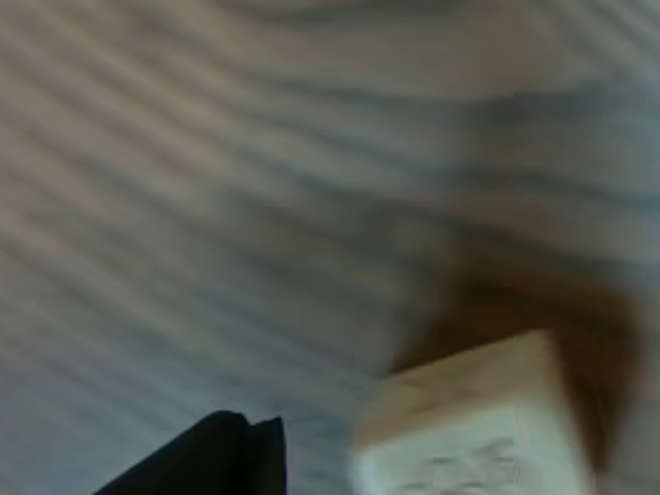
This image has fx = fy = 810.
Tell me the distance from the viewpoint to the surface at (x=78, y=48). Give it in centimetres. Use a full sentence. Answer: The surface at (x=78, y=48) sits 15 centimetres from the camera.
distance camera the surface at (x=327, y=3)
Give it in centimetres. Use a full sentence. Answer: From where the picture was taken, the surface at (x=327, y=3) is about 14 centimetres away.
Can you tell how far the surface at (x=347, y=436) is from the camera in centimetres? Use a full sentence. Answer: Along the camera's viewing axis, the surface at (x=347, y=436) is 15 centimetres out.
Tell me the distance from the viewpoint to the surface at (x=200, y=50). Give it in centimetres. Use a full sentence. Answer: The camera is separated from the surface at (x=200, y=50) by 14 centimetres.
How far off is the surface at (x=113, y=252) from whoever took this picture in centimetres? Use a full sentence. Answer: The z-distance from the camera to the surface at (x=113, y=252) is 15 centimetres.
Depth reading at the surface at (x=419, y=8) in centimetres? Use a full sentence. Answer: The photo places the surface at (x=419, y=8) at a depth of 13 centimetres.
